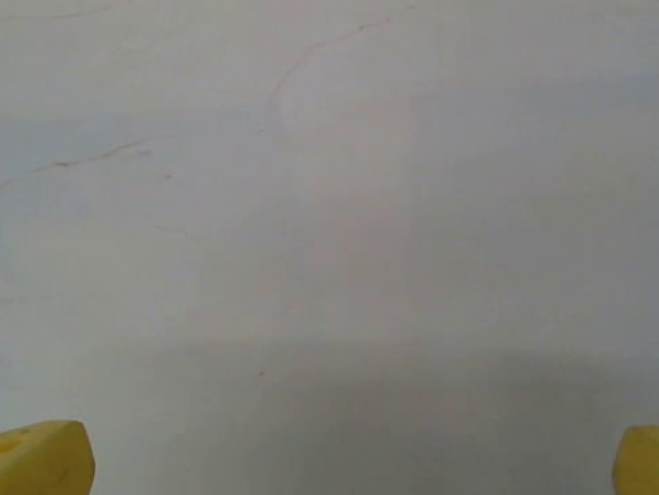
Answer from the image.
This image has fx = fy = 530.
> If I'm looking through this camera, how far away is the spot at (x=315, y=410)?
Approx. 16.8 centimeters
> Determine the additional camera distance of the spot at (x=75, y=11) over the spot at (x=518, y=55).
Approx. 8.9 centimeters
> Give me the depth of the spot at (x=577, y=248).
Approx. 19.9 centimeters
